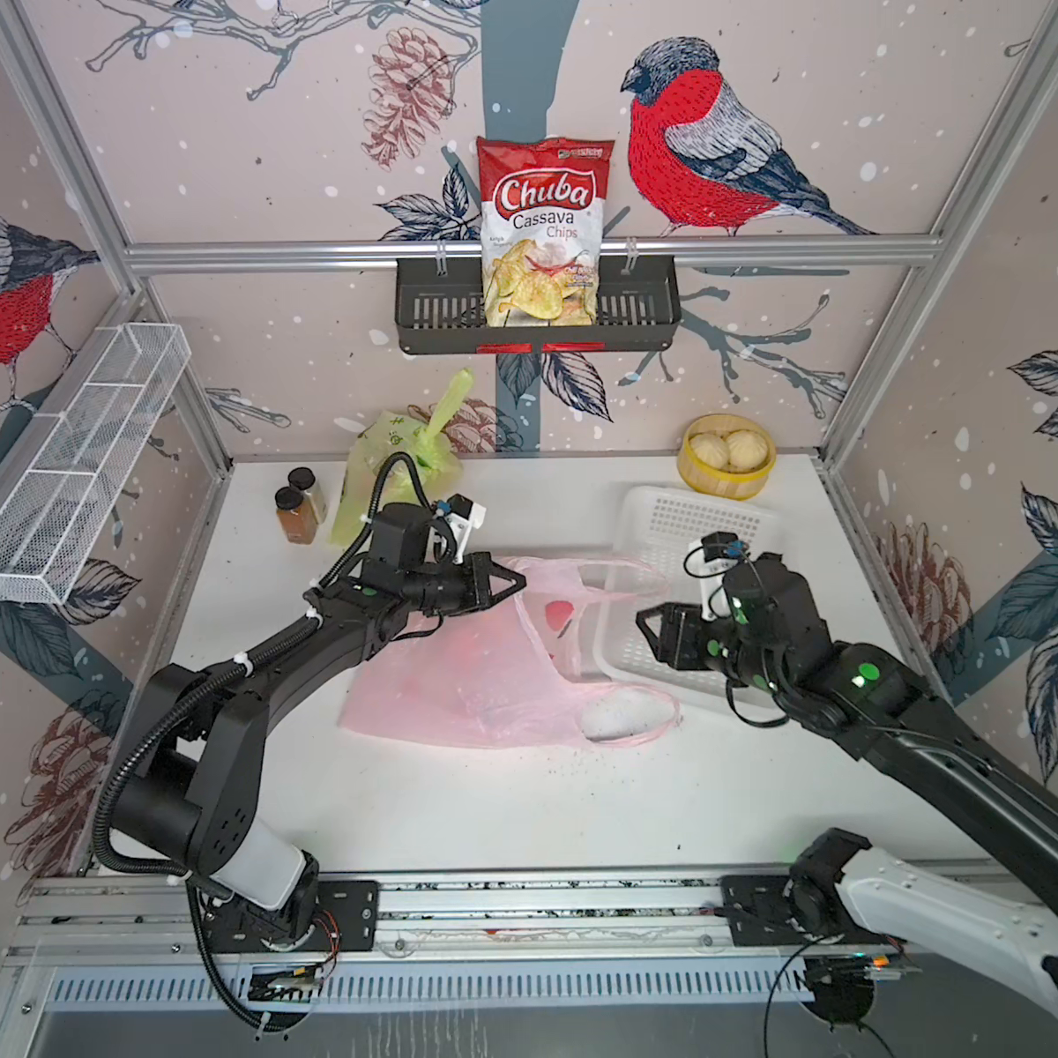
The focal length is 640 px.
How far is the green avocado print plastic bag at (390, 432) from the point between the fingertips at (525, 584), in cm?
32.8
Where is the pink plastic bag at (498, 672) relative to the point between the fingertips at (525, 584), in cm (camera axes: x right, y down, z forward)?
-3.4, 12.4, 3.4
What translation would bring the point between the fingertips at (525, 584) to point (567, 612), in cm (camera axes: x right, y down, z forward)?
6.7, 5.3, 10.1
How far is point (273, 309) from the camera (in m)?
1.048
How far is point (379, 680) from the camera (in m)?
0.939
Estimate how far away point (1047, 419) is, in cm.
78.8
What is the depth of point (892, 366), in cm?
108.8
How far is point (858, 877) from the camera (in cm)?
62.7
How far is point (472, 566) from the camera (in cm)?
76.0
